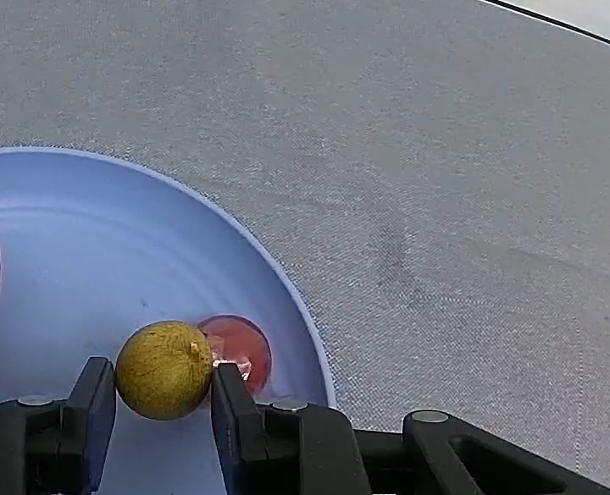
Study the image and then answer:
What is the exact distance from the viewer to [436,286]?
0.26 m

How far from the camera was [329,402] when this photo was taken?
19.0cm

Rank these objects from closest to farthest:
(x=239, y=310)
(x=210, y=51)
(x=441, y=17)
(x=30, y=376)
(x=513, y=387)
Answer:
(x=30, y=376) < (x=239, y=310) < (x=513, y=387) < (x=210, y=51) < (x=441, y=17)

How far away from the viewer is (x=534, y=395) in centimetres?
23.9

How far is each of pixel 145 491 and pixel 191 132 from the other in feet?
0.52

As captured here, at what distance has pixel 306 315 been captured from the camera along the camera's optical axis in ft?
0.68

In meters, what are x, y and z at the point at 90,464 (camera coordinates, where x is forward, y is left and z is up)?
(0.095, 0.034, -0.036)

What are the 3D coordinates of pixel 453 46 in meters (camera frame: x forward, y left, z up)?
(0.358, -0.092, 0.116)

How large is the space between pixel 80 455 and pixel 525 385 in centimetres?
19.6

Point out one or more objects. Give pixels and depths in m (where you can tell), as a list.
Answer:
- small yellow-green round fruit (166, 370): 0.139 m
- red wrapped fruit (242, 347)

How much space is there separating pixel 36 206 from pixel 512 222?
210 mm

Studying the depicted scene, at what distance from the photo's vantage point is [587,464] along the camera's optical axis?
0.23 metres

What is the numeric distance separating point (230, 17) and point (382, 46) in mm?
86

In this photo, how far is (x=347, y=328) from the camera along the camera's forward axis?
237 mm

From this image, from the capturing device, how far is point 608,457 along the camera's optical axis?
231 millimetres

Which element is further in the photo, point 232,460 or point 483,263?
point 483,263

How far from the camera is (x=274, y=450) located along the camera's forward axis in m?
0.10

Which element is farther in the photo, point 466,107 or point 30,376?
point 466,107
